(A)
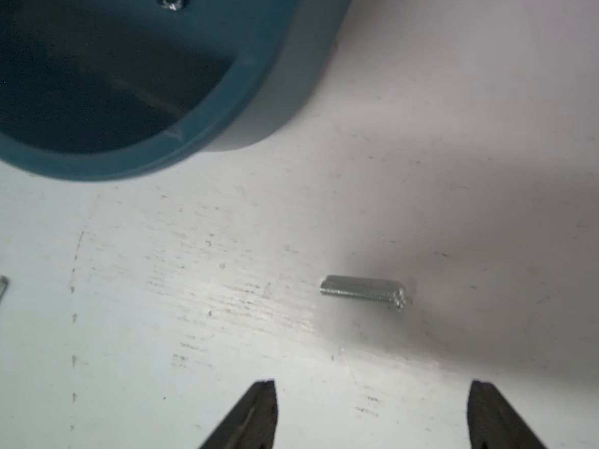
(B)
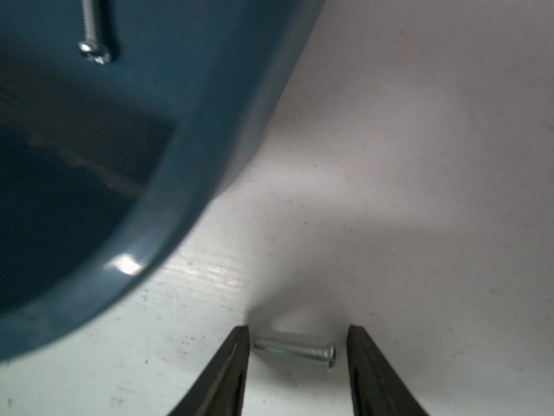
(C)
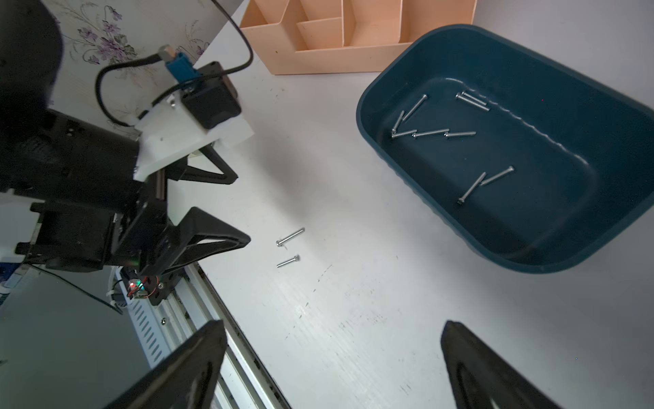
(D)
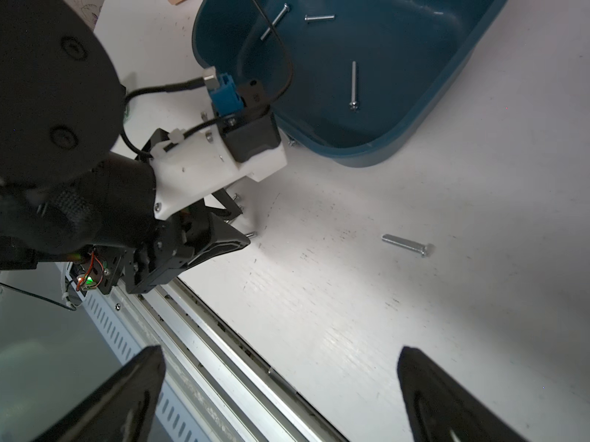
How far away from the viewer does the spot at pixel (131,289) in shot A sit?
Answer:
16.7 centimeters
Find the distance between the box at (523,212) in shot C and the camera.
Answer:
23.9 centimeters
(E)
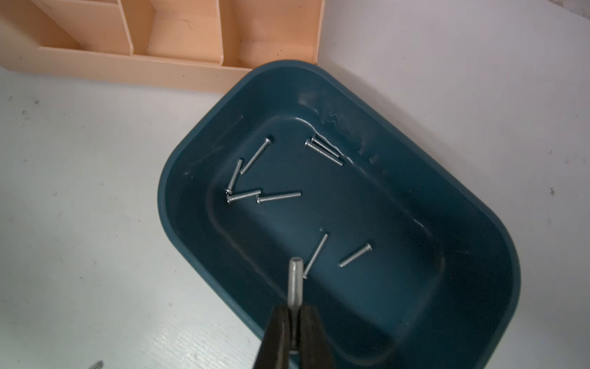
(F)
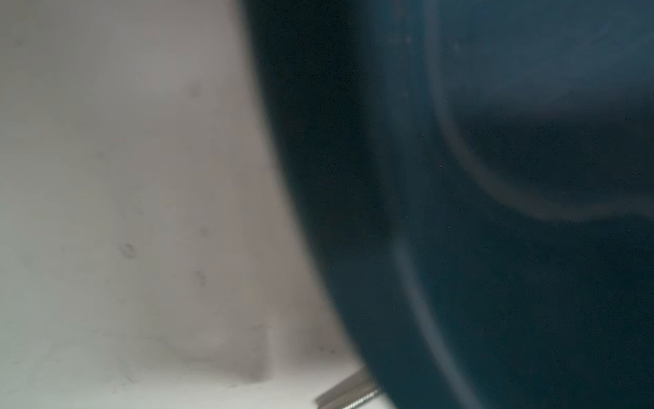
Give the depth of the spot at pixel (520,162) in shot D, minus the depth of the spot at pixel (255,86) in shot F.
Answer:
10.6 centimeters
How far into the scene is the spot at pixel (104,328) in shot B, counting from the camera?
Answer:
10.9 centimeters
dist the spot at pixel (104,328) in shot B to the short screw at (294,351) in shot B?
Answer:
8.5 centimeters
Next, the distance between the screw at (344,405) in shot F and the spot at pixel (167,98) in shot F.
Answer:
9.4 centimeters
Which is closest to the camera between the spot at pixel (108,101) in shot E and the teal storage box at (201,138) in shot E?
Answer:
the teal storage box at (201,138) in shot E
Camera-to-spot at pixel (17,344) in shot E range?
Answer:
19.9 centimeters
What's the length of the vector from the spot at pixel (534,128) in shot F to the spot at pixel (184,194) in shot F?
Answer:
8.5 centimeters
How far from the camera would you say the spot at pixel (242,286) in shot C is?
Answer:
33.2 centimeters
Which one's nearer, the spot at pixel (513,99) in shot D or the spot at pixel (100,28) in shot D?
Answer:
the spot at pixel (513,99) in shot D
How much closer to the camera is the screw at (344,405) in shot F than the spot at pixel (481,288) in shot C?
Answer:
12.8 centimeters
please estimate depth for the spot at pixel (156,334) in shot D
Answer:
30.5 centimeters
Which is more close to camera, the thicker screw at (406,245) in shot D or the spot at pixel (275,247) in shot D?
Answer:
the thicker screw at (406,245) in shot D
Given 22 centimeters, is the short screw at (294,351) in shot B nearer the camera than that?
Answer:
yes
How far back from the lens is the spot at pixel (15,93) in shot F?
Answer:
9.2 centimeters
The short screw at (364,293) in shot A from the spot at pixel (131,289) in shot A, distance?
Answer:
10.2 centimeters
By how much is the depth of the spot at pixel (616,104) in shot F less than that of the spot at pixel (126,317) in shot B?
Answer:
3.8 centimeters
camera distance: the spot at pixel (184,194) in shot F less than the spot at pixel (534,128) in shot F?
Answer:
no
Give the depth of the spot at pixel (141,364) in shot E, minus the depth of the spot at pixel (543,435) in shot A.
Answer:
8.0 centimeters
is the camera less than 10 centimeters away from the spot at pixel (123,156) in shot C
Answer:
no
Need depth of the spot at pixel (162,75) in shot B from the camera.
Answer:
9.0 centimeters
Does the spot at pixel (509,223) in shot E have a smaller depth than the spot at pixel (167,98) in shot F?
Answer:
no
